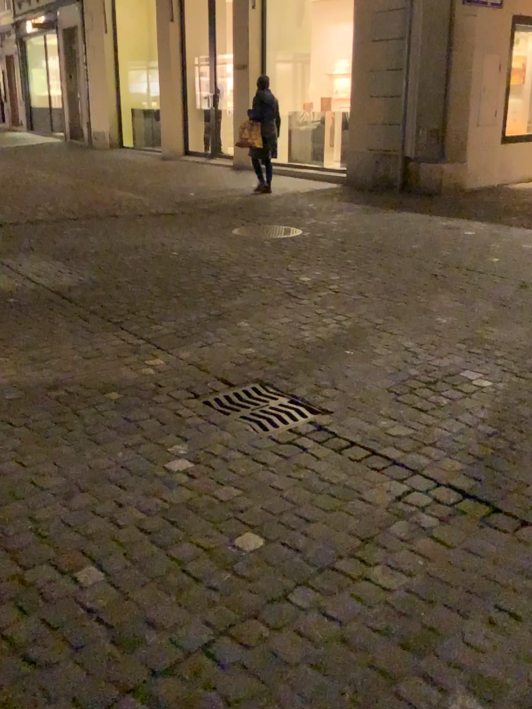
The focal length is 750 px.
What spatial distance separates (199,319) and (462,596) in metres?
2.79

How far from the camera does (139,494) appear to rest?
8.56 feet

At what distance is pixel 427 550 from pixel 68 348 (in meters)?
2.43

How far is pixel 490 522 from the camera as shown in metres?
2.46

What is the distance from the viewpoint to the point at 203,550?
7.48ft

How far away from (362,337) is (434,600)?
2.30 metres

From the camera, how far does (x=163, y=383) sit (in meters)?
3.63

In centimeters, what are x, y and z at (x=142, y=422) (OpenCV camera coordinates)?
(-52, 29, 319)

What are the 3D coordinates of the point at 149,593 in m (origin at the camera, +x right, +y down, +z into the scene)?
(-0.32, 0.65, 2.07)

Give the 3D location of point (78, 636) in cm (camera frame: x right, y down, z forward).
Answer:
(-47, 70, 190)

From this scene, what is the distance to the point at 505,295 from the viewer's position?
16.3 ft

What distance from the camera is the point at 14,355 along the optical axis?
3934 mm

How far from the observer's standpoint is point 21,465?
110 inches

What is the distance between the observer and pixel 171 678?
177 cm

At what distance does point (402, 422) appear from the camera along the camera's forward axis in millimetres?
3202

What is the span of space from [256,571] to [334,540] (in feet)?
0.97

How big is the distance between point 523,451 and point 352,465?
674 mm
